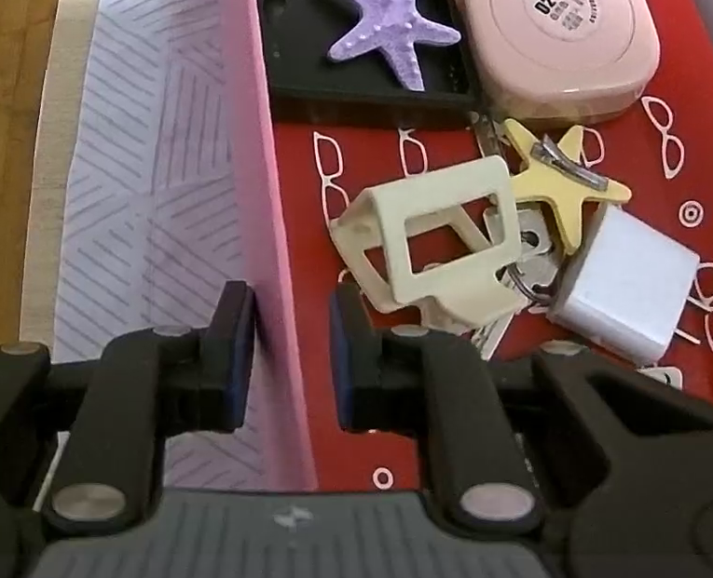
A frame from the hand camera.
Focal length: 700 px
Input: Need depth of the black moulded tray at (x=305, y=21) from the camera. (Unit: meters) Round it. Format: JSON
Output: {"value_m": 0.21}
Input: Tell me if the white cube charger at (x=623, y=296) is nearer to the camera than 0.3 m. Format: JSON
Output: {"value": true}
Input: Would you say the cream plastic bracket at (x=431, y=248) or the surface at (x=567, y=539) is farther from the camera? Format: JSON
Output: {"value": "cream plastic bracket at (x=431, y=248)"}
